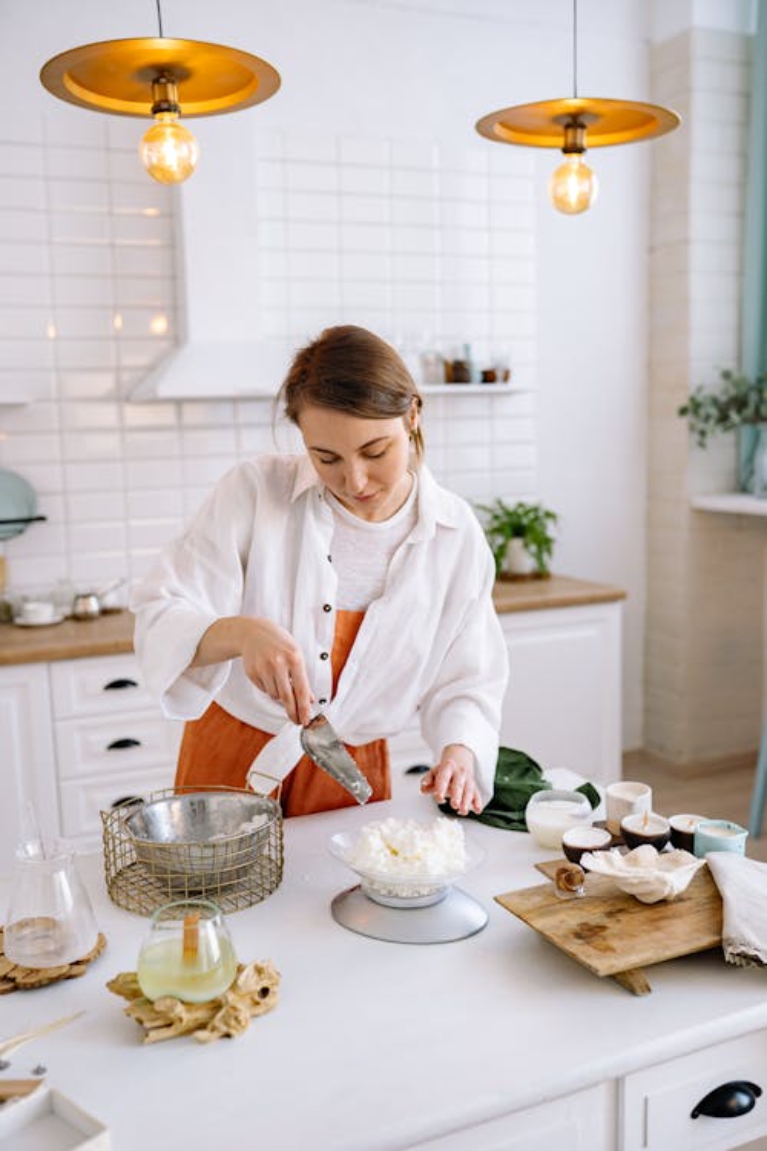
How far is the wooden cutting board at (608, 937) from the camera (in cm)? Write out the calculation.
Endpoints: (495, 901), (722, 905)
Physical size ≈ 30.0 cm
Size in the image = sqrt((722 - 495)^2 + (905 - 901)^2) = 227 px
Focal length ≈ 1080 px
Distance from the camera = focal length * physical size / size in the image = 1080 * 30.0 / 227 = 142.7 cm
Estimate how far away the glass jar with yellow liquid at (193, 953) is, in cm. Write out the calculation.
Endpoints: (188, 901), (188, 1004)
Physical size ≈ 12.2 cm
Size in the image = 1004 - 901 = 103 px
Distance from the camera = focal length * physical size / size in the image = 1080 * 12.2 / 103 = 127.9 cm
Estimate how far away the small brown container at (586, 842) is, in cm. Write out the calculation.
Endpoints: (563, 853), (606, 829)
Physical size ≈ 7.5 cm
Size in the image = sqrt((606 - 563)^2 + (853 - 829)^2) = 49 px
Distance from the camera = focal length * physical size / size in the image = 1080 * 7.5 / 49 = 165.3 cm
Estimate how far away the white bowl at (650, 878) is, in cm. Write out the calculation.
Endpoints: (580, 864), (693, 879)
Physical size ≈ 15.8 cm
Size in the image = sqrt((693 - 580)^2 + (879 - 864)^2) = 114 px
Distance from the camera = focal length * physical size / size in the image = 1080 * 15.8 / 114 = 149.7 cm
